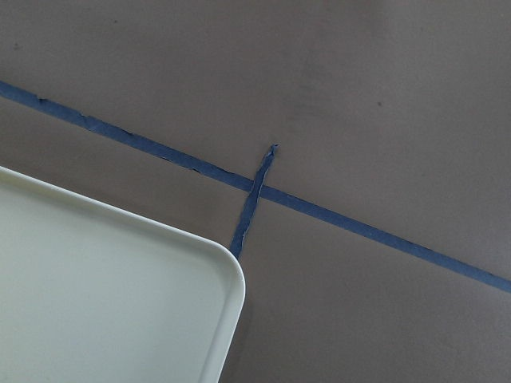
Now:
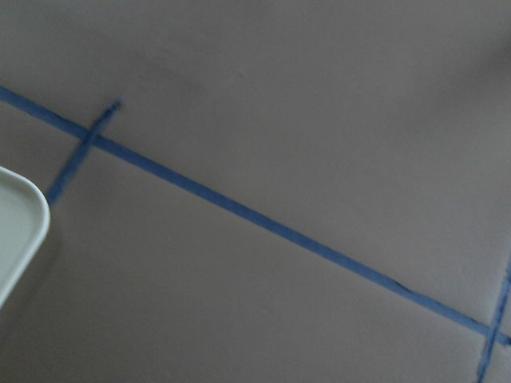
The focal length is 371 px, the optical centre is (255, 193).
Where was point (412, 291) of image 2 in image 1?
out of view
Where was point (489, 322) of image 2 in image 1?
out of view
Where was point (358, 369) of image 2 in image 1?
out of view
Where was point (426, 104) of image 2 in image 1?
out of view
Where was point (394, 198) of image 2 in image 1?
out of view
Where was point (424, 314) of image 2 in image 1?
out of view
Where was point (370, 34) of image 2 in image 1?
out of view
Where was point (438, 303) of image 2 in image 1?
out of view
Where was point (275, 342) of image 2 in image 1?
out of view
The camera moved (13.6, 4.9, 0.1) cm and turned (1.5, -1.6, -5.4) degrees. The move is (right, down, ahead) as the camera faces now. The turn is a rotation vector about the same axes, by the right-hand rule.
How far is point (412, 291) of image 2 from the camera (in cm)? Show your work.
Same point in image 1: out of view, so can't triangulate
Depth ≈ 33.4 cm
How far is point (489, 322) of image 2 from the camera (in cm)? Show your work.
Same point in image 1: out of view, so can't triangulate
Depth ≈ 35.0 cm
